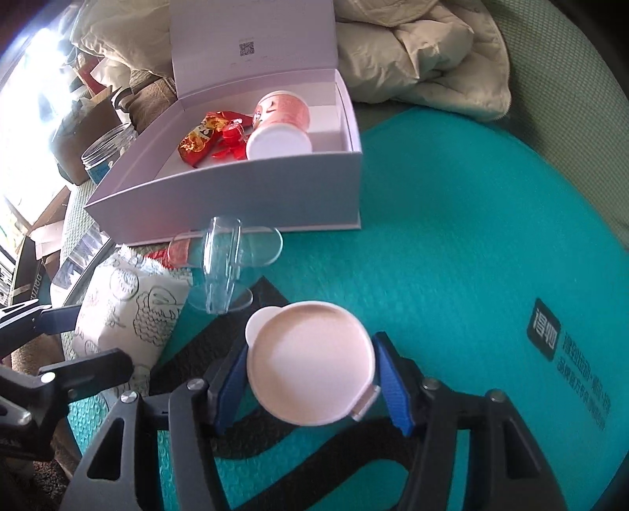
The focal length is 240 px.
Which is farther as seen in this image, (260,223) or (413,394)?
(260,223)

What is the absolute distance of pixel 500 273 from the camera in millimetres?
136

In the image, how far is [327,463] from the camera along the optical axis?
0.313ft

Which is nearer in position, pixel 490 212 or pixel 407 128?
pixel 490 212

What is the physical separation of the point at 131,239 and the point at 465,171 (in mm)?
318

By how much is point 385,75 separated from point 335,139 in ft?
0.43

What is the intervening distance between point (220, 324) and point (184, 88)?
32.3 cm

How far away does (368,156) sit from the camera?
20.1 centimetres

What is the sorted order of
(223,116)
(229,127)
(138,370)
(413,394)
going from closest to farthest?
(413,394), (138,370), (229,127), (223,116)

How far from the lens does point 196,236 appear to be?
6.52 inches

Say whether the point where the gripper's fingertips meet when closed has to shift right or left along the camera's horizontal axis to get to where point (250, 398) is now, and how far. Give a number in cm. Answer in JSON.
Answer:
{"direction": "left", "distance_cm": 3.5}

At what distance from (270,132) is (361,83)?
186 mm

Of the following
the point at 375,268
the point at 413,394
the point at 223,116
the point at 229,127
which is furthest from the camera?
the point at 223,116

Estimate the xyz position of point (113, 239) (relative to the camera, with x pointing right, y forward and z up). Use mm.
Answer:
(-186, 167, 30)

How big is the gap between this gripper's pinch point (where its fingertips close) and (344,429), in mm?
53

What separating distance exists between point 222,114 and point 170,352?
0.25 metres

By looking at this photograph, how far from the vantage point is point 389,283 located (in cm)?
14.0

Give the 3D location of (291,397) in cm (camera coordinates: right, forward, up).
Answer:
(-0.9, 9.3, -5.4)

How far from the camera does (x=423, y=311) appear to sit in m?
0.13

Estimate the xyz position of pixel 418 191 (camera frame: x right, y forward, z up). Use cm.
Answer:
(8.6, 17.6, 6.5)

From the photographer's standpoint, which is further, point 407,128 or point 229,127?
point 407,128

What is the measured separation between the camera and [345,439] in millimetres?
101

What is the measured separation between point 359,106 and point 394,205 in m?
0.19

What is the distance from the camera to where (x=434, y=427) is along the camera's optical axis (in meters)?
0.05

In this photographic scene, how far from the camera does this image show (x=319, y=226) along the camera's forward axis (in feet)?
0.52

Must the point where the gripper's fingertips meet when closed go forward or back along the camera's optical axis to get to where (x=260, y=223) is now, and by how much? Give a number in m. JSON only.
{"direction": "forward", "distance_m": 0.026}

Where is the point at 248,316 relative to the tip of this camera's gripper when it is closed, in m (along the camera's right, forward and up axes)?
(-0.039, 0.008, 0.010)
